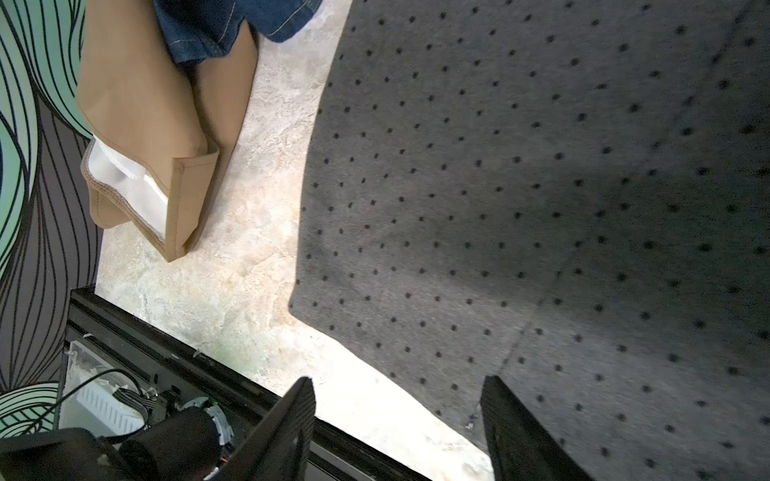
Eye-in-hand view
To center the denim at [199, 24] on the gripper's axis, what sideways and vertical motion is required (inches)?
Left by 7.3in, up by 5.7in.

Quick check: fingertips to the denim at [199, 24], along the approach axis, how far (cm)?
25.6cm.

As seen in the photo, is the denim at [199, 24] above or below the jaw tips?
Above.

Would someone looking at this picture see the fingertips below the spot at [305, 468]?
No.

